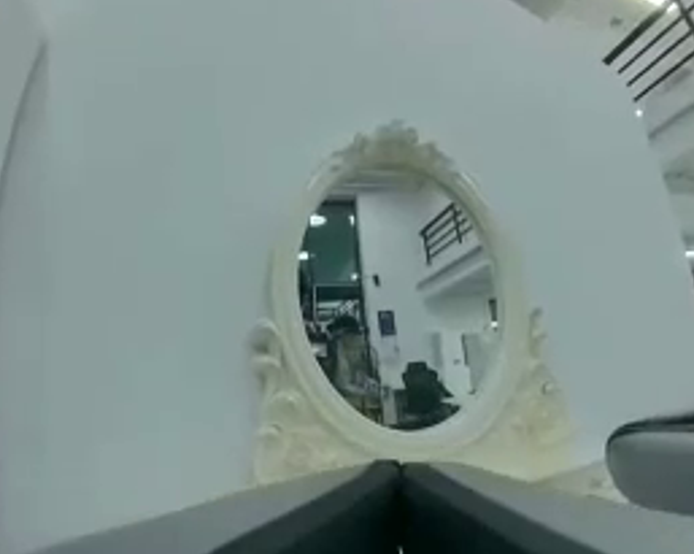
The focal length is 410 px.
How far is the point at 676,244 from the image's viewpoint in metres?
1.116

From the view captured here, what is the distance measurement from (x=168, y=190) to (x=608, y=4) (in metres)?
5.658

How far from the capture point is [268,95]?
88.4 cm

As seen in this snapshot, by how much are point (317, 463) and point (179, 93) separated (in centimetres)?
81.3

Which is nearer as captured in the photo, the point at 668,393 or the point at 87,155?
the point at 87,155

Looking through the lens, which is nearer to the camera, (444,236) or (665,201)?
(444,236)

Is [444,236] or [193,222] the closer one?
[193,222]

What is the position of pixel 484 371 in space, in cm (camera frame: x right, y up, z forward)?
(30.0, -21.1, 85.1)

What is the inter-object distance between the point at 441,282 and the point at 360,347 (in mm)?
238

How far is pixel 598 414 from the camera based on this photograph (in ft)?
2.808

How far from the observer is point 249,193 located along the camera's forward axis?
2.690 ft

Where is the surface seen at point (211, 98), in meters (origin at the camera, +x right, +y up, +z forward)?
(-0.306, 0.393, 0.854)

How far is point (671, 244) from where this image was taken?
110.6 centimetres

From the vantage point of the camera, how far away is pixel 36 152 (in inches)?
29.35

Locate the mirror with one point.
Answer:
[390, 312]

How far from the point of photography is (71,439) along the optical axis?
63.9cm

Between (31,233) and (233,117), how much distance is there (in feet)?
1.564

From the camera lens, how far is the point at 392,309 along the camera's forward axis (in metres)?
0.848
